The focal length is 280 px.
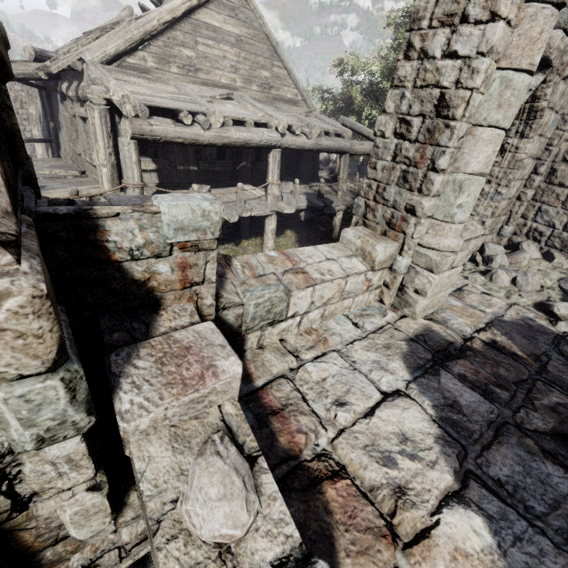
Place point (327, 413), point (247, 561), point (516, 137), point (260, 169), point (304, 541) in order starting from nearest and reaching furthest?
point (247, 561) < point (304, 541) < point (327, 413) < point (516, 137) < point (260, 169)

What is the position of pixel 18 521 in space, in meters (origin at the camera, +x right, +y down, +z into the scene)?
(-1.43, 1.27, 1.52)

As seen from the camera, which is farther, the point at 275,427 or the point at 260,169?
the point at 260,169

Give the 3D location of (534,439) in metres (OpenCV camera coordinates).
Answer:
(2.87, 1.79, 3.26)

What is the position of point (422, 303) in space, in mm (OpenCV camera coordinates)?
(2340, 339, 4816)

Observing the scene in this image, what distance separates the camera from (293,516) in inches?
91.0

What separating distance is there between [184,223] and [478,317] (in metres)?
5.70

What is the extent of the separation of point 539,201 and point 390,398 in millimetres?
7615

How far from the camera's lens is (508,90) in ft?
11.8

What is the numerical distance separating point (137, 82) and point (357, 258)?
25.7 ft

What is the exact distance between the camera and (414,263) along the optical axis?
479cm

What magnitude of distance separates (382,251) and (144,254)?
355 centimetres

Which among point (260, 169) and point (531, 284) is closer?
point (531, 284)

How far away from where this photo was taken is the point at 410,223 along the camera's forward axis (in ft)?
14.9

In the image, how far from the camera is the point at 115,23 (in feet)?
39.1

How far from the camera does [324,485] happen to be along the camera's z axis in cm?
254

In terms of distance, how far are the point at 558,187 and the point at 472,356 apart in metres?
5.98

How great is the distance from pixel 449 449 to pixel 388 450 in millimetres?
695

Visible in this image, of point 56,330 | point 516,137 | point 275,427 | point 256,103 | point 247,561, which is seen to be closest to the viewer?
point 56,330

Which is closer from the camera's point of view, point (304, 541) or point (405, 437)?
point (304, 541)

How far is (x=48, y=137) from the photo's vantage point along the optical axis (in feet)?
48.1

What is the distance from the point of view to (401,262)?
15.6 ft

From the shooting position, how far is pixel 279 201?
34.1ft
